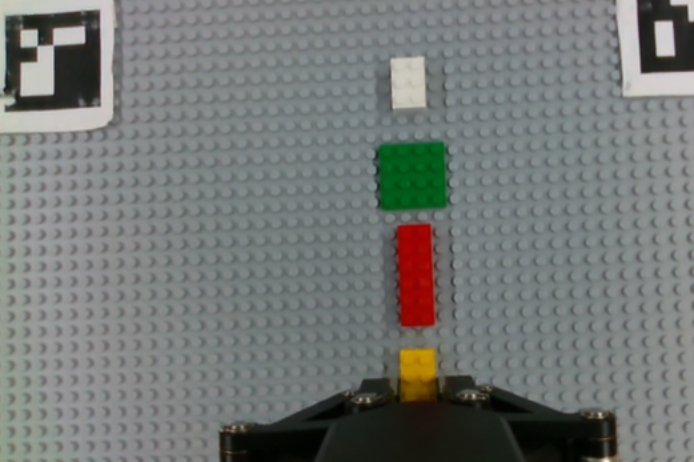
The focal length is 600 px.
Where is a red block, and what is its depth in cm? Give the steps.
Pixel: (412, 233)
Edges: (413, 225), (417, 325)
Apparent size = √((417 − 413)² + (325 − 225)²) = 100 px
True size ≈ 4.6 cm
Depth = focal length × true size / apparent size = 600 × 4.6 / 100 = 27.6 cm
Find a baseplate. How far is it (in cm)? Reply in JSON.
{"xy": [193, 250], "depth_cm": 29.3}
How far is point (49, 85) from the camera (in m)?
0.30
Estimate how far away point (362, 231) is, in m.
0.29
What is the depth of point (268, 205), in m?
0.29
